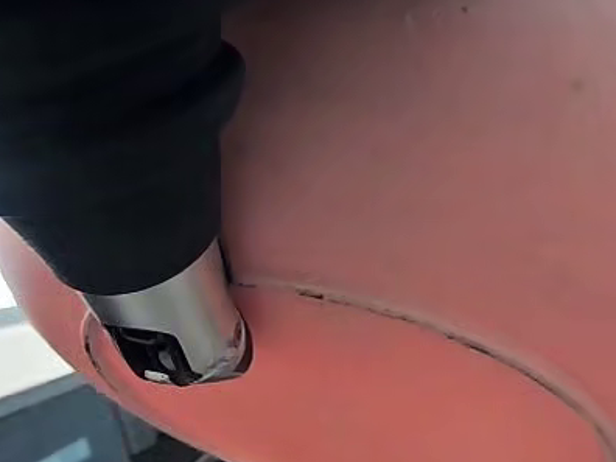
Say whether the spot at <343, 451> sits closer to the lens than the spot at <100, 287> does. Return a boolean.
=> False
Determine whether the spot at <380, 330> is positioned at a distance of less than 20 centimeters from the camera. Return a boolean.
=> True
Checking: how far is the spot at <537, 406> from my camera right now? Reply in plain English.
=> It's 9.5 centimeters away.
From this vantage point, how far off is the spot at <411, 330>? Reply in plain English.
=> 8.9 centimeters from the camera.
